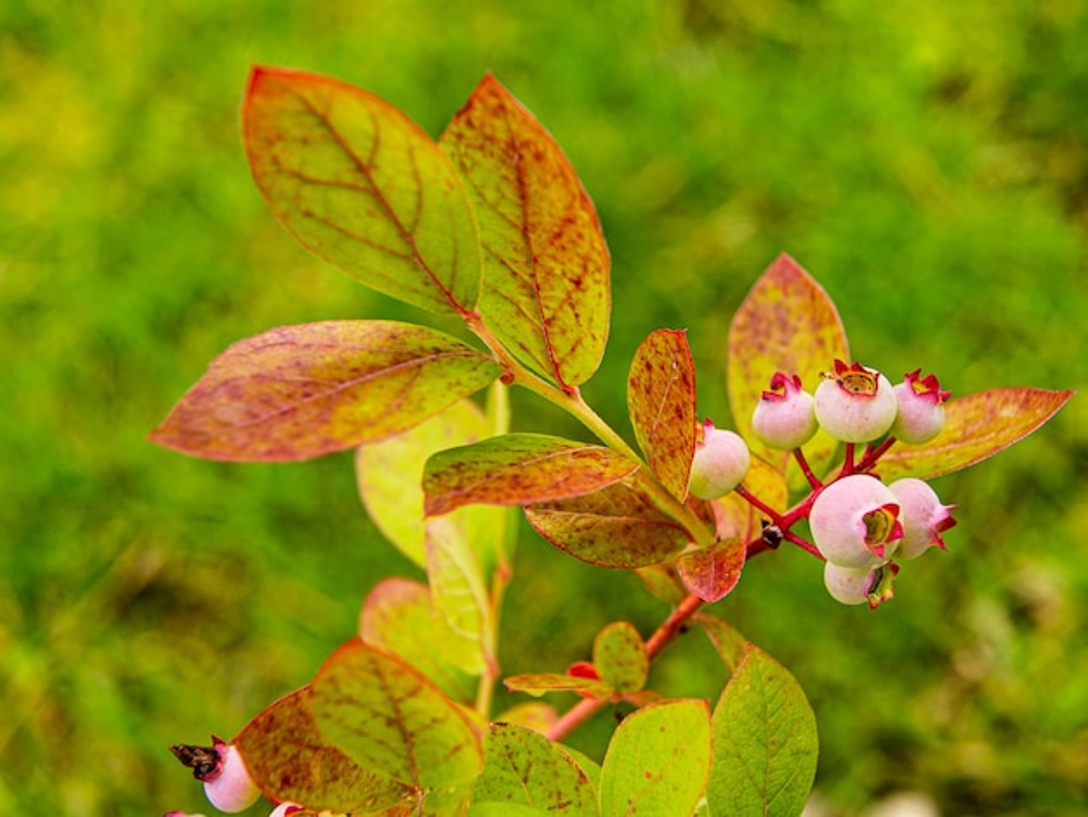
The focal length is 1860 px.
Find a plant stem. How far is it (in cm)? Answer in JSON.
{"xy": [652, 652], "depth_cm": 27.1}
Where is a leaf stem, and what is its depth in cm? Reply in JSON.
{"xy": [593, 426], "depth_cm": 23.5}
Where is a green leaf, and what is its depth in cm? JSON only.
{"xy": [322, 390], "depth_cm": 21.3}
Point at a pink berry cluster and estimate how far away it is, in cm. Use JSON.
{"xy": [854, 492], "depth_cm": 21.8}
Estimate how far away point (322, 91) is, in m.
0.20
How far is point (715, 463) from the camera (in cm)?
23.2
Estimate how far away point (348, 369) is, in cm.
21.6
